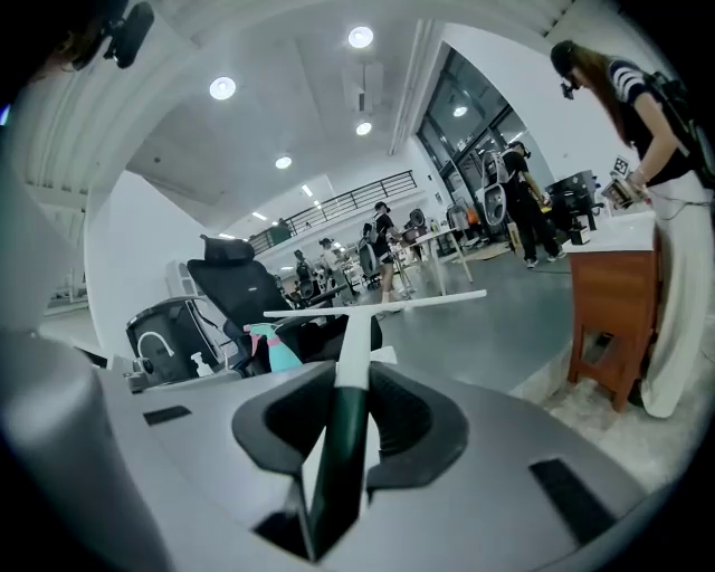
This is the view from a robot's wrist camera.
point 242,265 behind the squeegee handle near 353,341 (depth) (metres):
0.73
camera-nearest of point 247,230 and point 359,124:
point 359,124
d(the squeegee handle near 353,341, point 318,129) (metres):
6.25
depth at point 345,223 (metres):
5.65
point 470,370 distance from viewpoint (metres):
0.76
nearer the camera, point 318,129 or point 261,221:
point 318,129
